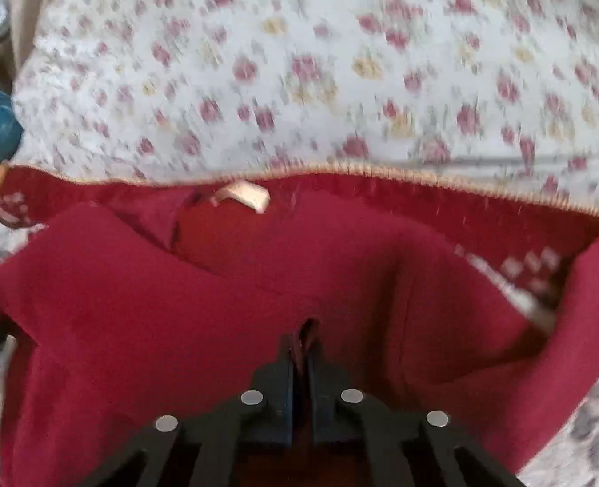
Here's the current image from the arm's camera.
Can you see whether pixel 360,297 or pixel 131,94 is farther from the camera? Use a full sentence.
Measured from the camera, the farther of pixel 360,297 and pixel 131,94 is pixel 131,94.

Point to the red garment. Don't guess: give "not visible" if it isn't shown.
184,305

